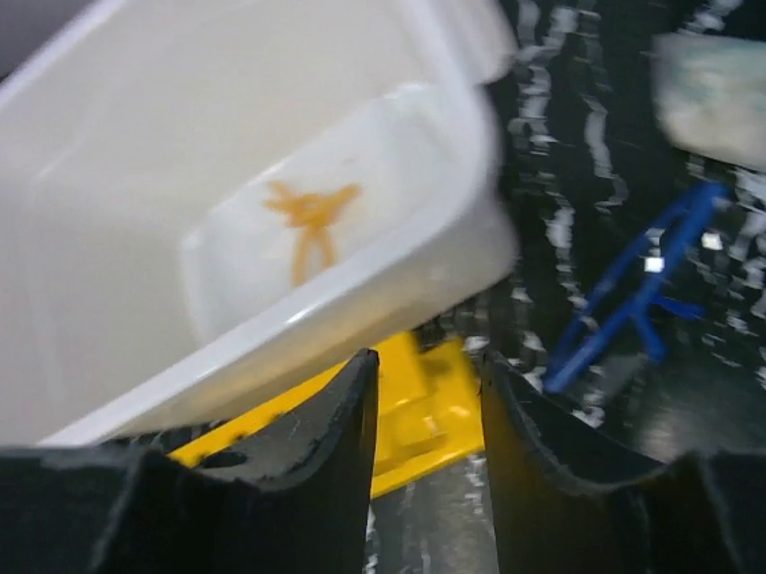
Operator: How far sideways must you move the gripper to be aligned with the white tub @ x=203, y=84?
[A] 16 centimetres to the right [B] 16 centimetres to the left
Robot: B
Operator: Along the approach vector, what's the offset from the TCP to the white tub?
[A] 43 centimetres [B] 70 centimetres [C] 26 centimetres [D] 16 centimetres
Robot: C
